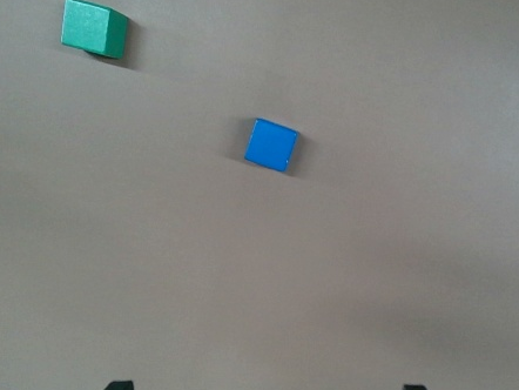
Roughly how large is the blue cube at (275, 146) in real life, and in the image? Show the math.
Real size ≈ 5.4 cm
Edges: (249, 138), (294, 153)
Apparent size = sqrt((294 - 249)^2 + (153 - 138)^2) = 47 px
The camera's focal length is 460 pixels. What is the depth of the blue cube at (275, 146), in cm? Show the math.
Depth = focal length * real size / apparent size = 460 * 5.4 / 47 = 52.9 cm
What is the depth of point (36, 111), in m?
0.559
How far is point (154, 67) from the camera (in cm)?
54.6
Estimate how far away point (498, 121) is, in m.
0.566
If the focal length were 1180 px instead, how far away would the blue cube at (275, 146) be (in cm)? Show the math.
Depth = focal length * real size / apparent size = 1180 * 5.4 / 47 = 135.6 cm
